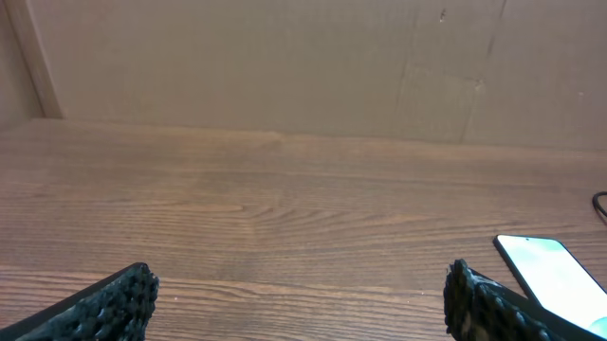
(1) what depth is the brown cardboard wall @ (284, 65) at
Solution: 57.2cm
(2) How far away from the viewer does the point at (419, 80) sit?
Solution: 57.8cm
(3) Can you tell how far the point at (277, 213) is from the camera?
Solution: 39.9cm
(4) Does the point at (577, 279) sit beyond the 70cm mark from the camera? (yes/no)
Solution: no
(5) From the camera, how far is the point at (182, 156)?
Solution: 52.1cm
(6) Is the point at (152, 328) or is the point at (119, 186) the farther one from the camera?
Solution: the point at (119, 186)
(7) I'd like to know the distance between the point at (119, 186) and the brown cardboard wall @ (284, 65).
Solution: 34.2cm
